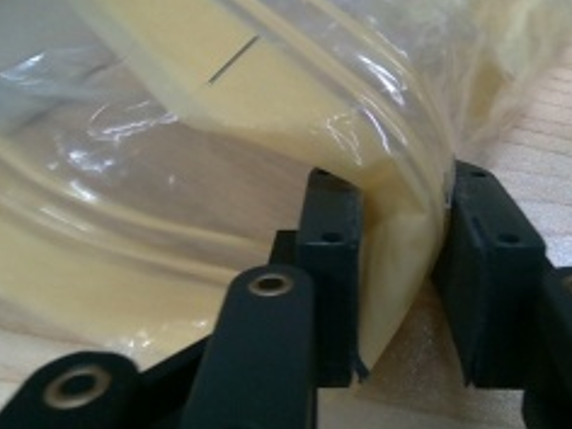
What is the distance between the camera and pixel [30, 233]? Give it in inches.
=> 4.4 inches
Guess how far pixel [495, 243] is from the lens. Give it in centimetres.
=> 6.9 centimetres
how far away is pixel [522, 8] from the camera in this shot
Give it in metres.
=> 0.112 metres
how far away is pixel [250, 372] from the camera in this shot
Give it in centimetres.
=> 5.8 centimetres
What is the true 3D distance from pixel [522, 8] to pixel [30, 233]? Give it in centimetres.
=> 11.6 centimetres
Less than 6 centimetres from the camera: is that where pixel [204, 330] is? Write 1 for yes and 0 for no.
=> 0
